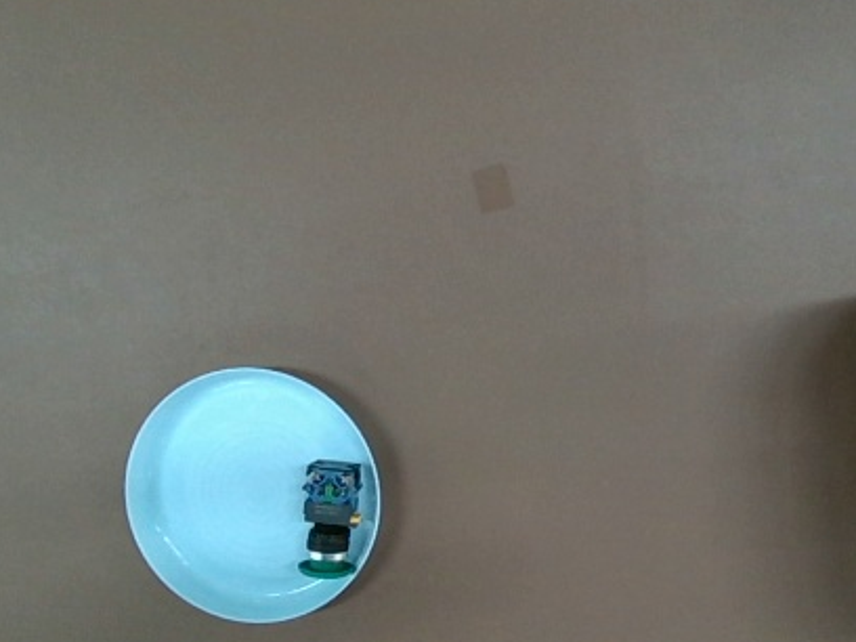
Query: For a 10 centimetres opening, is the blue plate at pixel (223, 454) narrow enough? (yes/no)
Result: no
Query: How far does the camera sit from the blue plate at pixel (223, 454)?
Result: 58.6 centimetres
